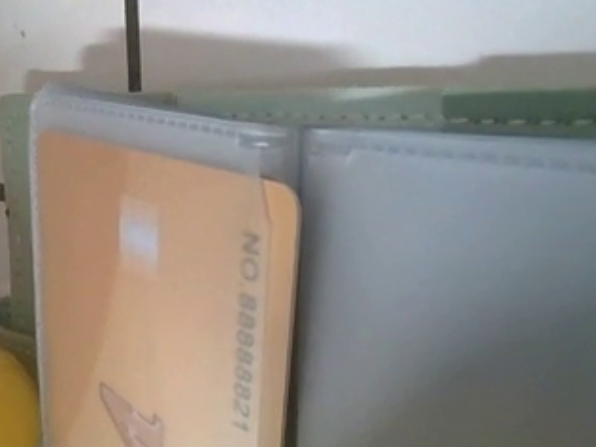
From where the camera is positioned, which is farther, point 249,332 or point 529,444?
point 249,332

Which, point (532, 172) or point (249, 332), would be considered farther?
point (249, 332)

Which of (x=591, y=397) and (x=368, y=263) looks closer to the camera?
(x=591, y=397)

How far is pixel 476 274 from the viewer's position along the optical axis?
0.07 m

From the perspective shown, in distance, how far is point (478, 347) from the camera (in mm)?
73

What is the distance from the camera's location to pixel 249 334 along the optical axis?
0.301ft

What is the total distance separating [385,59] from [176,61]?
0.04 m

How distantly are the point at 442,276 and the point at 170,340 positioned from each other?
1.64 inches

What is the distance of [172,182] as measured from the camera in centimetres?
9.4

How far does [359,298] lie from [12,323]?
0.10 meters

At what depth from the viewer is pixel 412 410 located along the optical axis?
8.2 cm

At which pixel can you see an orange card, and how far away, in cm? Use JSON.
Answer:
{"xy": [161, 385], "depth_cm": 10.4}

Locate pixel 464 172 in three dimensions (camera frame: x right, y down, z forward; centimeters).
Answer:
(1.6, -0.5, 7.5)

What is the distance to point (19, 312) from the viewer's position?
0.483 feet

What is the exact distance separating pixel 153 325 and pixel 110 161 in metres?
0.02

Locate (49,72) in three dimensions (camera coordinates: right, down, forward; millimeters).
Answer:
(-46, -28, 140)

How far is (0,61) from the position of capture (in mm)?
155

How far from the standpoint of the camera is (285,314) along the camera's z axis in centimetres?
9.0
